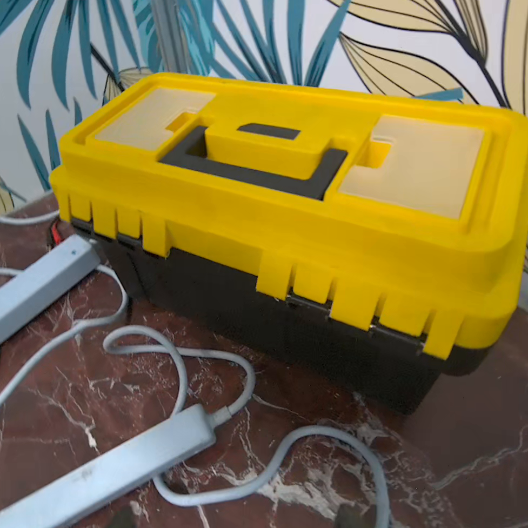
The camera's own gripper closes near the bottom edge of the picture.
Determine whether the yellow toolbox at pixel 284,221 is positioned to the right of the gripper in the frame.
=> Yep
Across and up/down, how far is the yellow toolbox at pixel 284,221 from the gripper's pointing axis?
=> 2.9 cm right, then 3.6 cm up
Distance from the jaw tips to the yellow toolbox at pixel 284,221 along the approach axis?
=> 16.1 cm
